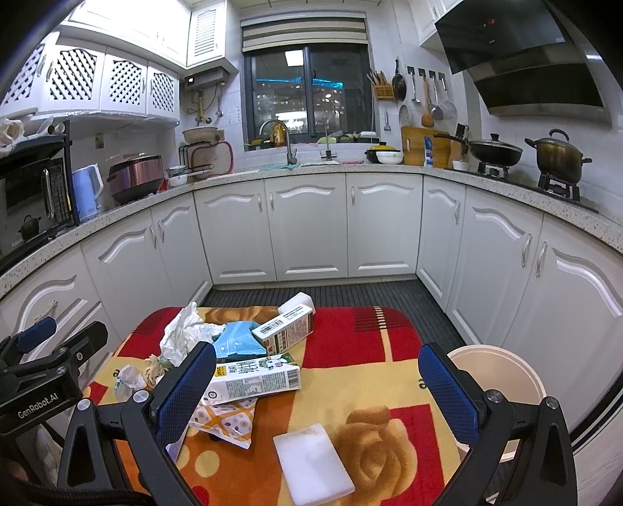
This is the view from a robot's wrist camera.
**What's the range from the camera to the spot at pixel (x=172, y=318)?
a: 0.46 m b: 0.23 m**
a

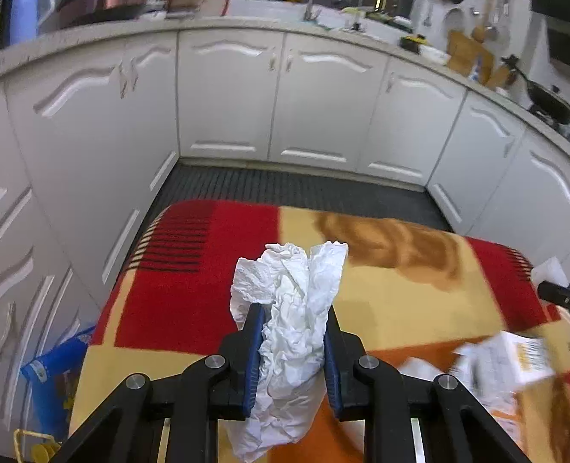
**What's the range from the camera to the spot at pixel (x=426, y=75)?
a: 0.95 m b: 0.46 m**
a

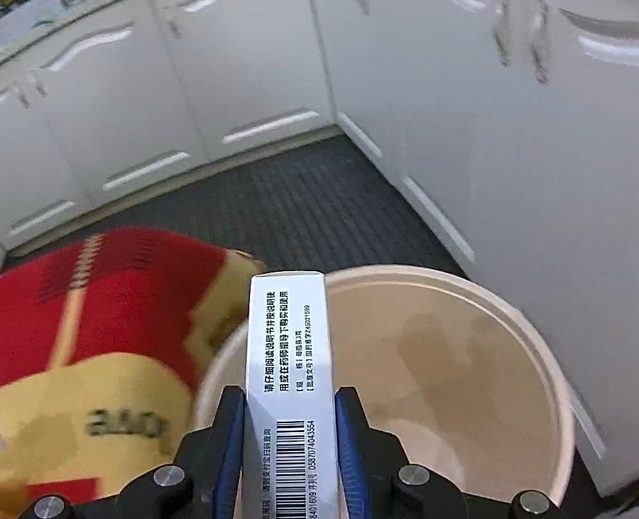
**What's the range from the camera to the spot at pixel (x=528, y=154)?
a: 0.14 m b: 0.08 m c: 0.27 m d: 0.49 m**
d

